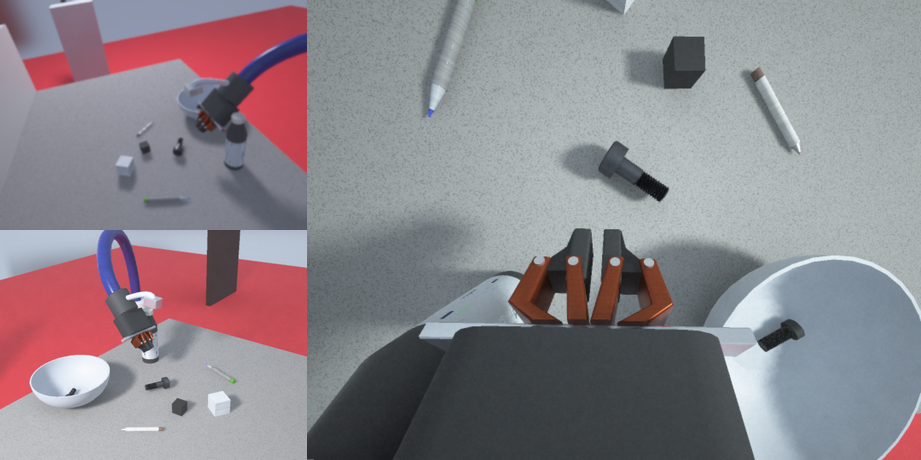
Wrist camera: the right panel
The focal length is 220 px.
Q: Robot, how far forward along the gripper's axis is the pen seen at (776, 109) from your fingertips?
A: 0.154 m
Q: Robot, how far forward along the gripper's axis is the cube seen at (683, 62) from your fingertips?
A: 0.146 m
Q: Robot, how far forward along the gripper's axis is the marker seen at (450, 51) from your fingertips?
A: 0.144 m
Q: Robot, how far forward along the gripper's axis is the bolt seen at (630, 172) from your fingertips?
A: 0.085 m
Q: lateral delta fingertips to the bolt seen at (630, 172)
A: right by 0.022 m
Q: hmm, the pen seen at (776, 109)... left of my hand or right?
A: right
